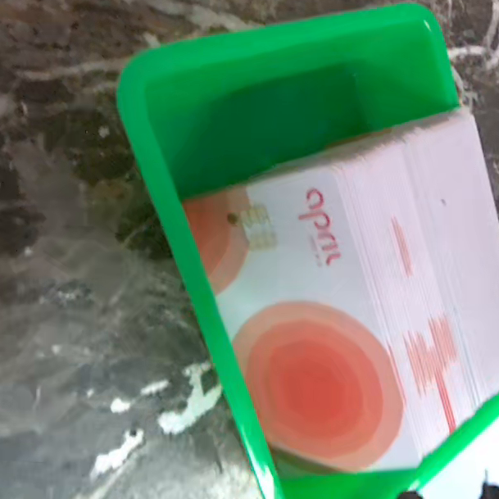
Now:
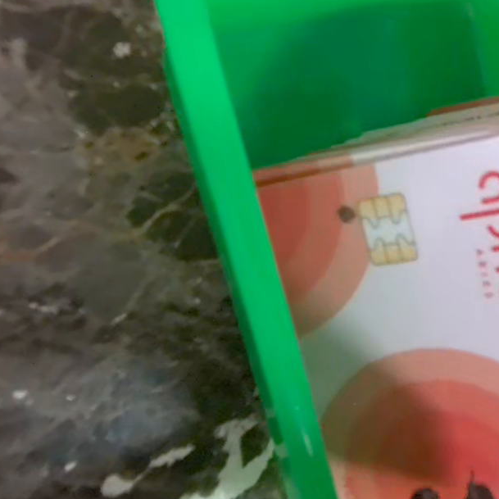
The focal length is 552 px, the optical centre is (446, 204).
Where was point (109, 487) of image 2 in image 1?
[115, 407]
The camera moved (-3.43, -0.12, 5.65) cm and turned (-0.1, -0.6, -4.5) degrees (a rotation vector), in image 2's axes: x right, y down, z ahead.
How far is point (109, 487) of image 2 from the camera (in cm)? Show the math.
In image 1: (115, 407)
Lens distortion: small, but non-square pixels can throw off triangulation
Depth by eye ≈ 9.4 cm
